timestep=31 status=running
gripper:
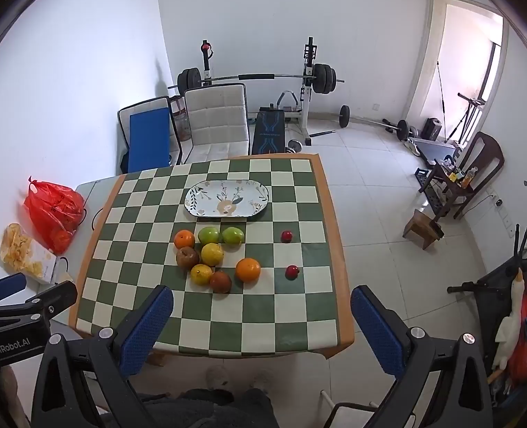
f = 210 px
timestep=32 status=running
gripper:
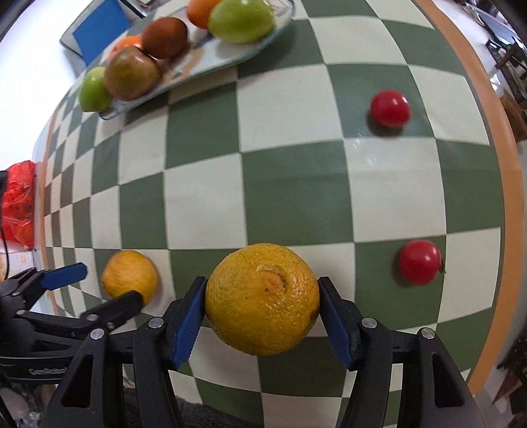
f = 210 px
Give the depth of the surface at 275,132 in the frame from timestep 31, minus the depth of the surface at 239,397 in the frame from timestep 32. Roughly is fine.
1.8 m
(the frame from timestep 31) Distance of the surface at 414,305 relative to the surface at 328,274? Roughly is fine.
About 1.1 m
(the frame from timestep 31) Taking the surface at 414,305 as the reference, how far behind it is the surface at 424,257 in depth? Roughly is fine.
About 0.2 m
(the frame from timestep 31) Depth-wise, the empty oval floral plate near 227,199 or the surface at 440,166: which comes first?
The empty oval floral plate near 227,199
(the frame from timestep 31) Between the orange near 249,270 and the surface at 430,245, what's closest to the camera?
The orange near 249,270
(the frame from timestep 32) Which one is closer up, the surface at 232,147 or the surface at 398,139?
The surface at 398,139
